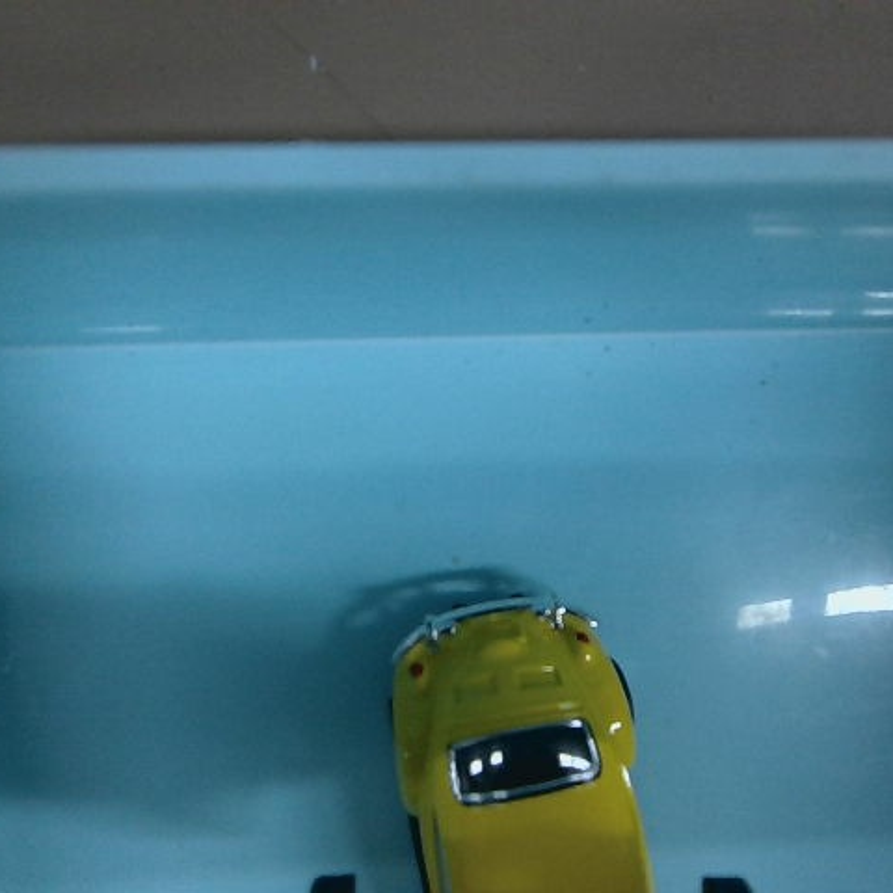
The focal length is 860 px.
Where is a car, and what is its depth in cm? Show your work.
Location: (512, 711)
Endpoints: (398, 766), (632, 738)
Apparent span = √((632 - 398)² + (766 - 738)²) = 236 px
Physical span ≈ 4.2 cm
Distance from the camera = focal length × physical span / apparent span = 860 × 4.2 / 236 = 15.3 cm
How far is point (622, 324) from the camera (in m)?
0.177
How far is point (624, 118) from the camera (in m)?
0.186
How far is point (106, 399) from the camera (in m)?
0.181
